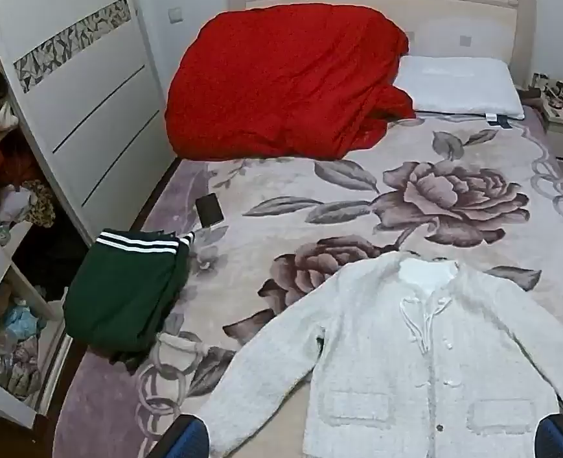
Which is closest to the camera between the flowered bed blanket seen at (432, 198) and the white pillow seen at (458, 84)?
the flowered bed blanket
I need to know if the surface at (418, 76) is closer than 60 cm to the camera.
no
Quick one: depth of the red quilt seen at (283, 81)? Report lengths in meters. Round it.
around 1.32 m
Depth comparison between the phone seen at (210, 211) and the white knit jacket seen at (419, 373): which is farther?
the phone
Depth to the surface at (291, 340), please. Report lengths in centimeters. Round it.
around 77 cm
